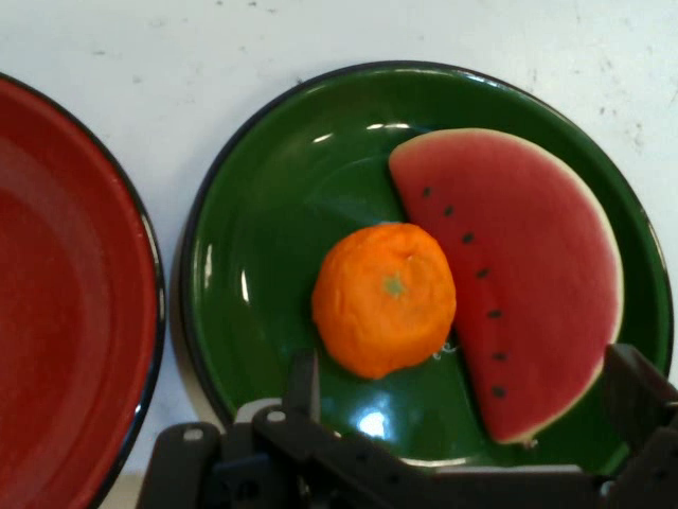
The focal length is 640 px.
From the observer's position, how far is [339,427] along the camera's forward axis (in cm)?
28.3

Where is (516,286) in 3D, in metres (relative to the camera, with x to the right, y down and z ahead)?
(0.079, 0.015, 0.288)

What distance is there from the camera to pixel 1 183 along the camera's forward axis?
0.29 metres

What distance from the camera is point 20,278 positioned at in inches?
11.06

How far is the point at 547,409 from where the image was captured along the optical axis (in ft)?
0.90

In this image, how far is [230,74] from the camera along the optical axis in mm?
340

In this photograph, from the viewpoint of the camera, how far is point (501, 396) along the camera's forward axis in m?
0.28

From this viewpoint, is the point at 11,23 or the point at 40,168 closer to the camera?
the point at 40,168

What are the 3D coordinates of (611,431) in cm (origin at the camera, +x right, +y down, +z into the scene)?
(11.5, 7.5, 27.5)

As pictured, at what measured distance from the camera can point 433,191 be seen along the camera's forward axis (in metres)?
0.31

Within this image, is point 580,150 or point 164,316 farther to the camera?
point 580,150

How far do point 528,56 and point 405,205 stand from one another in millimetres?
129

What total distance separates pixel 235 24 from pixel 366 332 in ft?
0.64

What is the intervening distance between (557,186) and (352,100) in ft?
0.36

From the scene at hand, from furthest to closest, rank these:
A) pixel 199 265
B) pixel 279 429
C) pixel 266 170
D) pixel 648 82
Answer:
pixel 648 82 → pixel 266 170 → pixel 199 265 → pixel 279 429

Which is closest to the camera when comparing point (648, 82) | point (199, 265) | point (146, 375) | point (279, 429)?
point (279, 429)

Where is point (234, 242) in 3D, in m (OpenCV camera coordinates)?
(-0.049, -0.005, 0.296)

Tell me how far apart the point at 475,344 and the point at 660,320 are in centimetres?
8.7

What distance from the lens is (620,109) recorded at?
37.4 cm

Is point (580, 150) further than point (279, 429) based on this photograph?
Yes

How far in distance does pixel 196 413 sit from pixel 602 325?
17.6 centimetres

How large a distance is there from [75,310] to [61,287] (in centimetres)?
1.2

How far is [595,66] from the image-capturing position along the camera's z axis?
0.38m
